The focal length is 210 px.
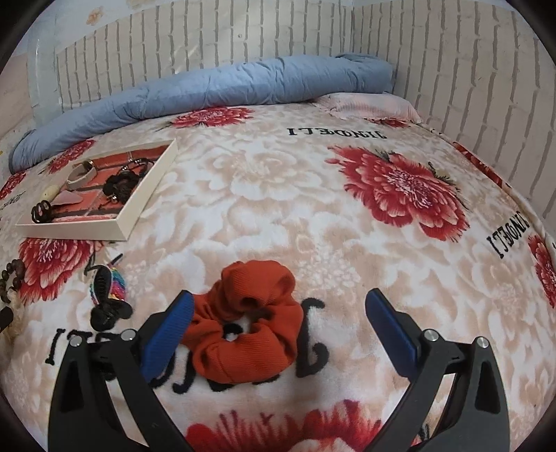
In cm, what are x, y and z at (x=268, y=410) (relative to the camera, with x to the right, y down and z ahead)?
(-0.7, 11.9, 10.3)

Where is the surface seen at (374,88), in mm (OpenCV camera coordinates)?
(383, -559, 660)

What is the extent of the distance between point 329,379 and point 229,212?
0.198m

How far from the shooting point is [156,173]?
0.286 m

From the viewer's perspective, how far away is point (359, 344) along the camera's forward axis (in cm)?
13.6

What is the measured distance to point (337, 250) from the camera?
208 mm

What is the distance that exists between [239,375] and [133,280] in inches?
5.79

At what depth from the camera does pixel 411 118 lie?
2.166ft

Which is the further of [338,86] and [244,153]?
[338,86]

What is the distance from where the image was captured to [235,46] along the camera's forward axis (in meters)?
0.821

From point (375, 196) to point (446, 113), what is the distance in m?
0.636

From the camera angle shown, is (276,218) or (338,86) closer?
(276,218)

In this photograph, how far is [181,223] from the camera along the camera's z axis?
230mm

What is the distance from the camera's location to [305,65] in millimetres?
636

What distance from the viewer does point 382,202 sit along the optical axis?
27.5 cm

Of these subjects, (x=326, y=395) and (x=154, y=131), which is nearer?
(x=326, y=395)

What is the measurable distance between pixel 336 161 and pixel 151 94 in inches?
29.07

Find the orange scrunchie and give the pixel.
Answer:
[245,320]
